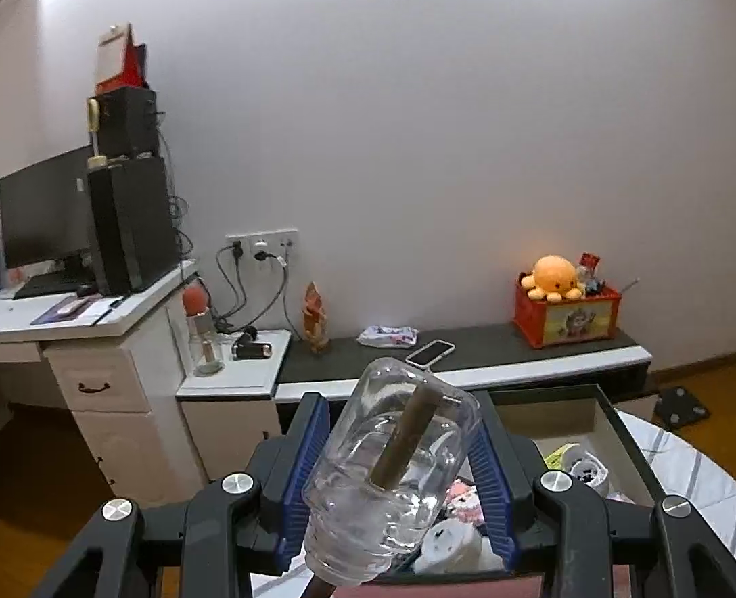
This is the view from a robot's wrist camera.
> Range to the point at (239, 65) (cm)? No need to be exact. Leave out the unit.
113
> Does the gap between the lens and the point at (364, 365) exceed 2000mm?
nope
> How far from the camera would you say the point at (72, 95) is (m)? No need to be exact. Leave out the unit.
1.12
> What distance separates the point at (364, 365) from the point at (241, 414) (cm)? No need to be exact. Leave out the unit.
39
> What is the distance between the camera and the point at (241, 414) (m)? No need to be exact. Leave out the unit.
1.10
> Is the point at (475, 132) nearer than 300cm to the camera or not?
yep
